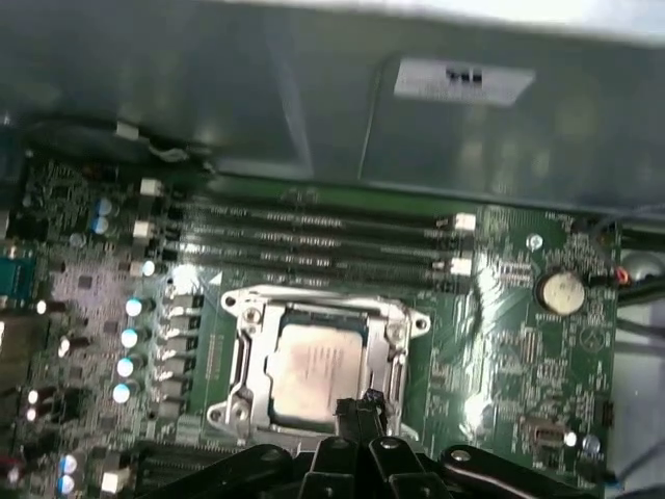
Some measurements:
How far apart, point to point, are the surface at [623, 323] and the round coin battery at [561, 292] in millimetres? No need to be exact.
They're about 51 millimeters apart.
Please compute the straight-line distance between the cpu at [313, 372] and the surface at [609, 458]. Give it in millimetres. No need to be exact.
Best guess: 152 millimeters.
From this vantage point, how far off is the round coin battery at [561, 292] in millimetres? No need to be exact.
197 millimeters or so.
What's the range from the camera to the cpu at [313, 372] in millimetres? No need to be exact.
Roughly 195 millimeters.
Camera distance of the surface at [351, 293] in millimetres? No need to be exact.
The camera is 203 millimeters from the surface at [351, 293].
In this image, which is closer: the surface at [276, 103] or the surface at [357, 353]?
The surface at [276, 103] sits closer.
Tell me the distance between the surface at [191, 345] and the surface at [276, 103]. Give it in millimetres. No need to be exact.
Best guess: 130 millimeters.
